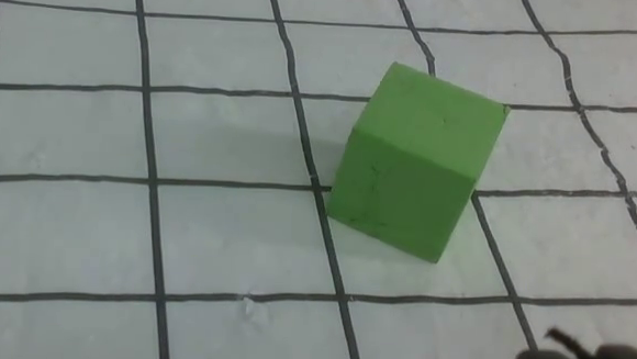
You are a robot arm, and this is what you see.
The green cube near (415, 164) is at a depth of 26.1 centimetres.
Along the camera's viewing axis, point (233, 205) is 27.9 centimetres out.
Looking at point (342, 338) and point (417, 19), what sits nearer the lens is point (342, 338).
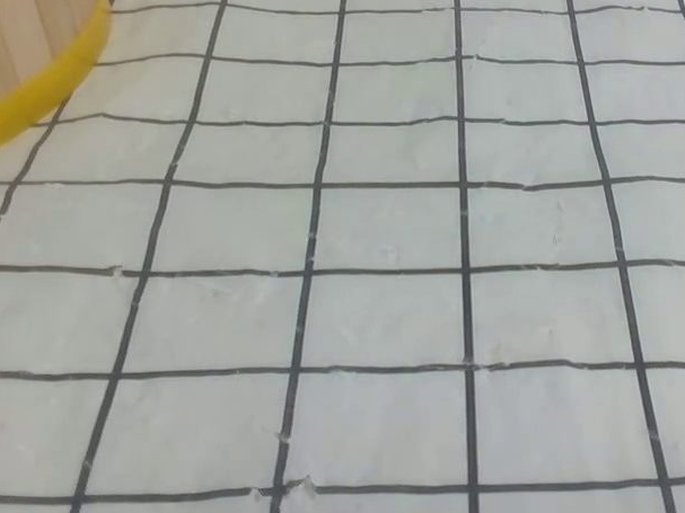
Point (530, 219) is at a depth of 32.4 centimetres.
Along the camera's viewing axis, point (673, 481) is 24.6 centimetres out.
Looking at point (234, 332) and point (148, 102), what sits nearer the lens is point (234, 332).
